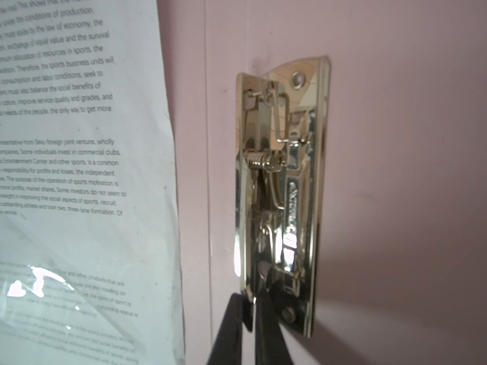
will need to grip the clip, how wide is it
3.2 centimetres
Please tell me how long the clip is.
8.3 centimetres
